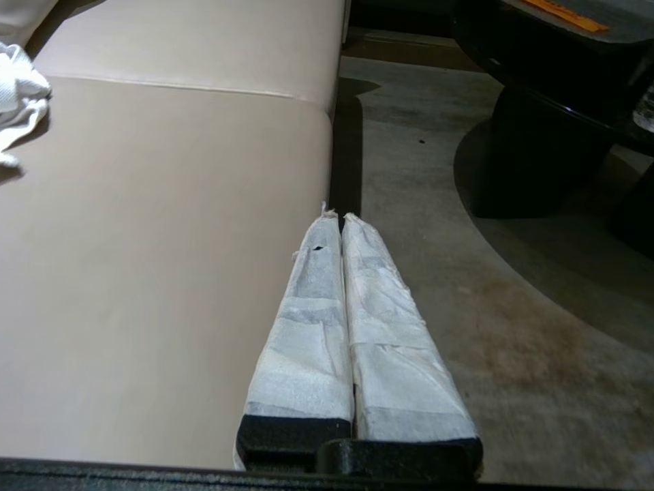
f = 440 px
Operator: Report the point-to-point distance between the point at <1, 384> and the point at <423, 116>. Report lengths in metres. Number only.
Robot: 1.485
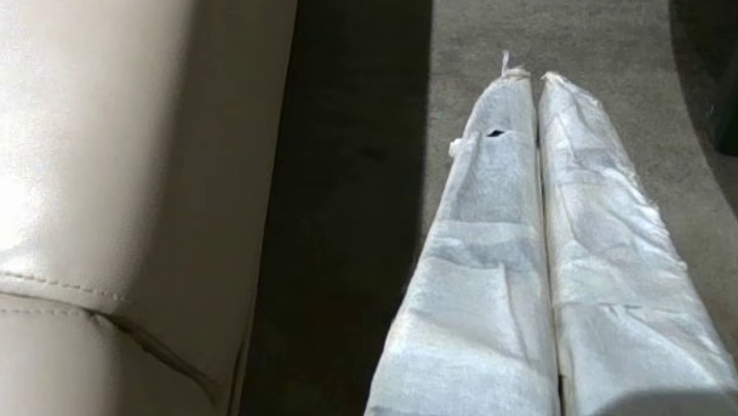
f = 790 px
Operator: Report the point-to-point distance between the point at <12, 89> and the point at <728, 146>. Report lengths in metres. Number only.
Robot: 0.659
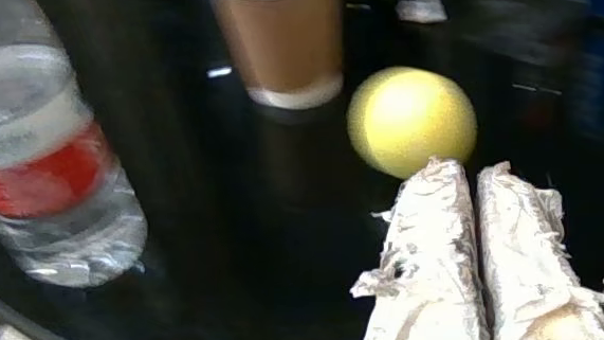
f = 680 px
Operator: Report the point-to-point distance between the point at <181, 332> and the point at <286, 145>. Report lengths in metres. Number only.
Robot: 0.152
